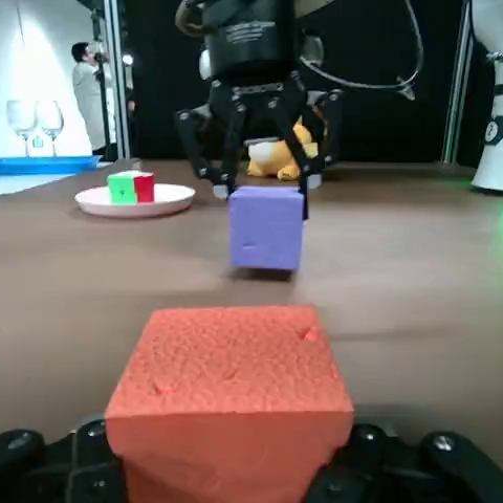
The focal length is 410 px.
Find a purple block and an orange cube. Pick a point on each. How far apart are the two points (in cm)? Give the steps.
Purple block: pixel (267, 226), depth ≈ 34.6 cm
Orange cube: pixel (231, 393), depth ≈ 10.2 cm
Offset in the image plane ≈ 6.1 cm
Depth offset = 34.6 − 10.2 = 24.4 cm
Distance = √(offset in the image plane² + depth offset²) = √(6.1² + 24.4²) = 25.2 cm
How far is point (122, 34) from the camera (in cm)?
130.3
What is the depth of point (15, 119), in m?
1.22
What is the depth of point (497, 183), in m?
0.80
